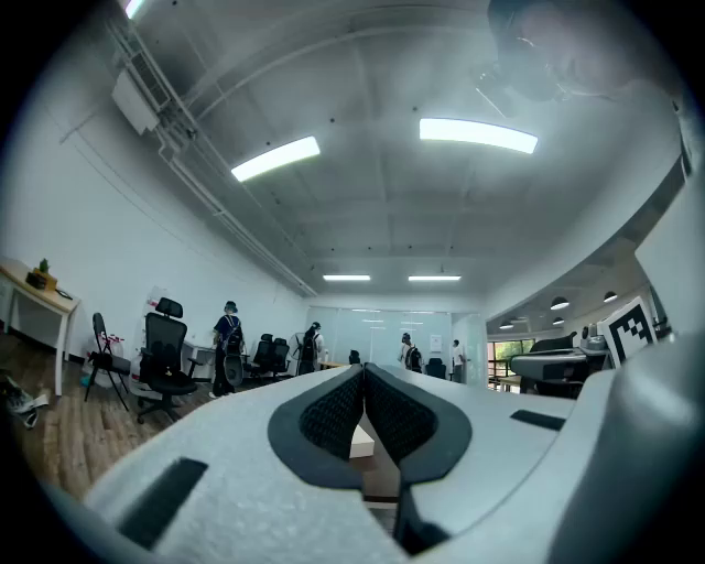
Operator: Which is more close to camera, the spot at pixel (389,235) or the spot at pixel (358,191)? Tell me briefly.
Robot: The spot at pixel (358,191), I think.
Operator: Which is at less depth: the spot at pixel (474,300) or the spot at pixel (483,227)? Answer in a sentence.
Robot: The closer one is the spot at pixel (483,227).
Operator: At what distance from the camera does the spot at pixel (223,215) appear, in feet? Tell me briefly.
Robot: About 7.3ft.
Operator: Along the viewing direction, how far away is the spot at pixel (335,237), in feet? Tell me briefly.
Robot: 13.8ft.
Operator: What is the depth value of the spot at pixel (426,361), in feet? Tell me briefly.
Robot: Close to 13.1ft.
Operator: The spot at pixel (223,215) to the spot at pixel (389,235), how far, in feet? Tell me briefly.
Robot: 11.2ft
